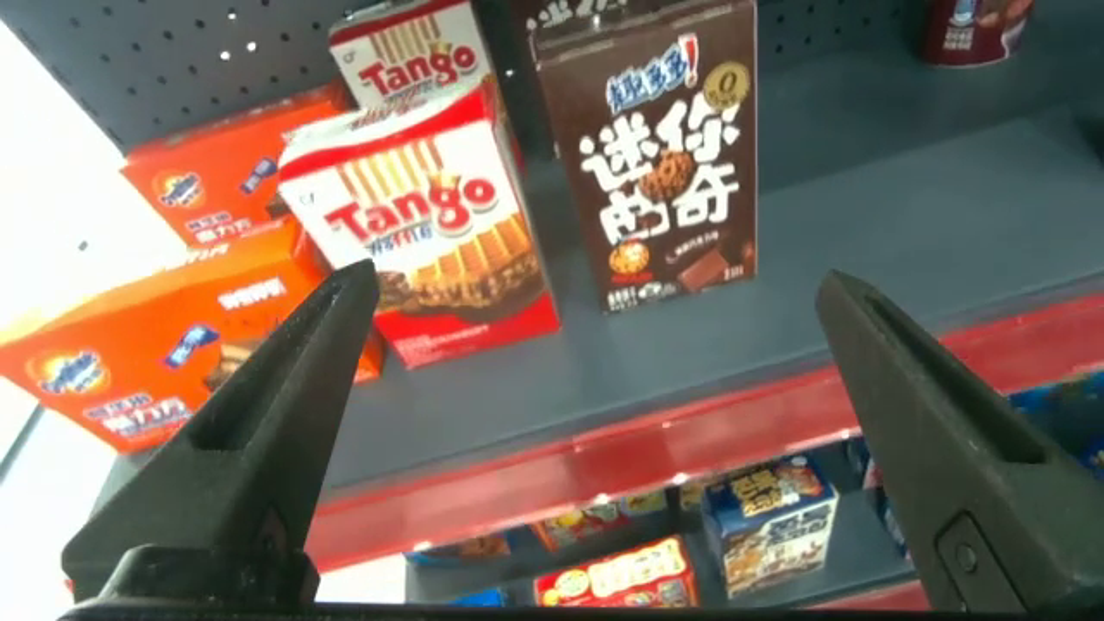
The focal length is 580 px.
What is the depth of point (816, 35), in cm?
46.7
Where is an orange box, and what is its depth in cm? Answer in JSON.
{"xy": [125, 363], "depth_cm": 30.3}
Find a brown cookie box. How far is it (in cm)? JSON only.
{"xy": [646, 69], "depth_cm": 23.8}
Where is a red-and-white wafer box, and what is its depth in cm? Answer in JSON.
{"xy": [407, 49], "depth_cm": 37.4}
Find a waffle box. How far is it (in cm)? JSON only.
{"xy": [401, 187], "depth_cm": 25.5}
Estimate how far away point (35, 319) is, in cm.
28.9
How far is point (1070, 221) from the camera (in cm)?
30.5
